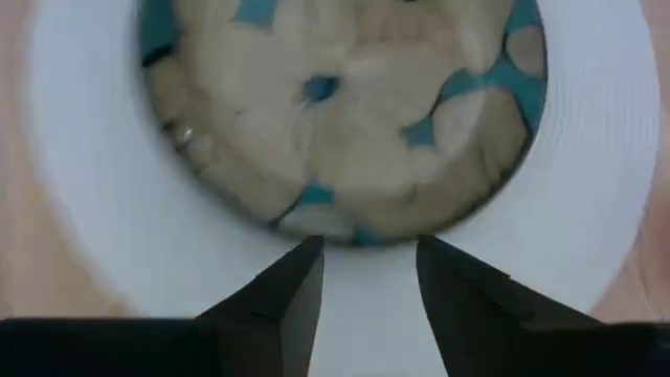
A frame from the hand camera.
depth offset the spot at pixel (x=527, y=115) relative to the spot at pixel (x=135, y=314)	4 centimeters.
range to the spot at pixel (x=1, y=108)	17 centimeters.
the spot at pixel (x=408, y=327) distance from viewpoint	18 centimeters.
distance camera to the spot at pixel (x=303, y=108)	19 centimeters.
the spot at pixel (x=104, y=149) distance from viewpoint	17 centimeters.
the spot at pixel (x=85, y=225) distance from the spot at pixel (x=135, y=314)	5 centimeters.
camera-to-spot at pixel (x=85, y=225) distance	17 centimeters.
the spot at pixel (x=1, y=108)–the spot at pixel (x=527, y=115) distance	28 centimeters.
